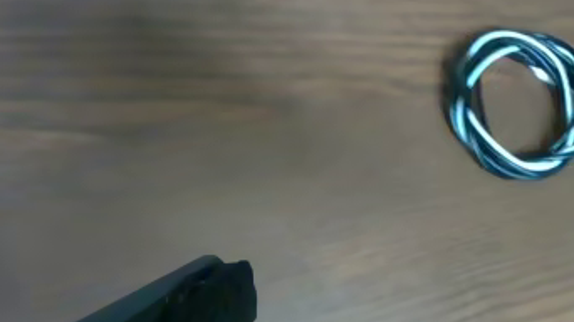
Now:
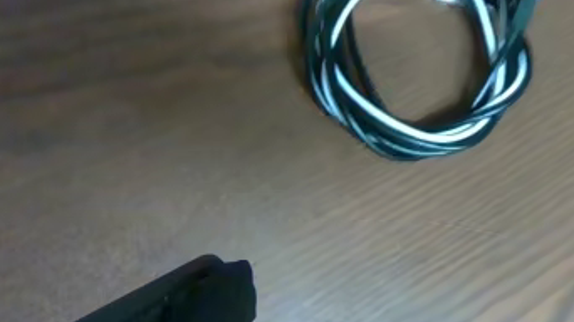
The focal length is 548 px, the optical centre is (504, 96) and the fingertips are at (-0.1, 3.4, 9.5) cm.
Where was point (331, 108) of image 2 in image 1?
[459, 130]
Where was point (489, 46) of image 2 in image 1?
[567, 113]
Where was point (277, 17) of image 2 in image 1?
[433, 65]
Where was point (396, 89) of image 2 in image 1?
[500, 130]
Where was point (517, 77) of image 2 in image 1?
out of view
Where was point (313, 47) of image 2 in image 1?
[456, 87]
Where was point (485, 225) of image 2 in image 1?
[544, 239]
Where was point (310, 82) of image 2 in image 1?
[448, 111]
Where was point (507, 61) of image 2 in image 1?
out of view
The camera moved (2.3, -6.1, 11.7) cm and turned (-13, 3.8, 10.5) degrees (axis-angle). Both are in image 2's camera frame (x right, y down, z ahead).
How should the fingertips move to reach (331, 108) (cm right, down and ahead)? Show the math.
Match in image 1: (459, 130)
Lens distortion: small
With the camera's turn undone = (459, 130) rotated by (13, -3.8, -10.5) degrees = (417, 16)
Parallax in y = 16 - 108 = -92 px
Pixels from centre = 16 - 96 = -80 px
Depth = (focal length * move down - pixels from centre * move ahead) / parallax = (548 * (-6.1) - (-80) * 11.7) / (-92) = (-3342.8 - (-936)) / (-92) = -2406.8 / (-92) = 26.2 cm
Right of the camera = (x - centre x) * depth / focal length = (331 - 504) * 26.2 / 548 = -8.3 cm
Down from the camera = (y - centre y) * depth / focal length = (108 - 96) * 26.2 / 548 = 0.6 cm
From the fingertips = (right, down, depth) - fingertips = (-8.3, 0.6, 26.2) - (-0.1, 3.4, 9.5) = (-8.2, -2.8, 16.7) cm
Between the fingers? no
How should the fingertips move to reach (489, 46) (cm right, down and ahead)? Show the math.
Match in image 1: (567, 113)
Lens distortion: small
With the camera's turn undone = (567, 113) rotated by (13, -3.8, -10.5) degrees = (522, -21)
Parallax in y = -21 - 46 = -67 px
Pixels from centre = -21 - 96 = -117 px
Depth = (focal length * move down - pixels from centre * move ahead) / parallax = (548 * (-6.1) - (-117) * 11.7) / (-67) = (-3342.8 - (-1368.9)) / (-67) = -1973.9 / (-67) = 29.5 cm
Right of the camera = (x - centre x) * depth / focal length = (489 - 504) * 29.5 / 548 = -0.8 cm
Down from the camera = (y - centre y) * depth / focal length = (46 - 96) * 29.5 / 548 = -2.7 cm
From the fingertips = (right, down, depth) - fingertips = (-0.8, -2.7, 29.5) - (-0.1, 3.4, 9.5) = (-0.7, -6.1, 20.0) cm
Between the fingers? no
